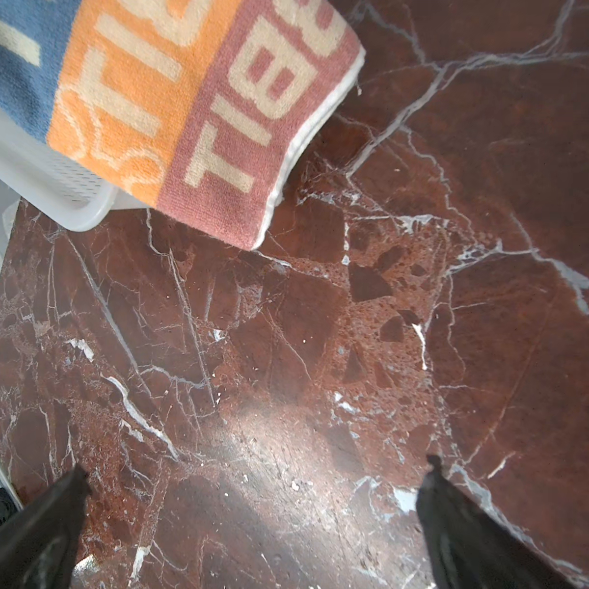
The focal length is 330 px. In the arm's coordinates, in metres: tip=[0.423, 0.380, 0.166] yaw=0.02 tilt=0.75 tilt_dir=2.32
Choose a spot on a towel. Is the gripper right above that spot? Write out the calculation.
Towel: at (185, 96)
Spot straight below the gripper: (361, 388)
Gap right in the picture ≈ -0.065 m
Gap up in the picture ≈ 0.156 m
Picture right, in the arm's axes = (cos(yaw), sin(yaw)) = (cos(0.02), sin(0.02)) = (1.000, 0.020)
Picture up, in the arm's axes = (-sin(yaw), cos(yaw)) = (-0.020, 1.000)
Move = gap right * picture right + gap up * picture up = -0.065 * (1.000, 0.020) + 0.156 * (-0.020, 1.000) = (-0.068, 0.155) m
Target = tip + move = (0.423, 0.380) + (-0.068, 0.155) = (0.355, 0.535) m
Length of the move = sqrt((-0.068)^2 + 0.155^2) = 0.169 m
Lined up (within 0.02 m)? 0.169 >= 0.02, so no
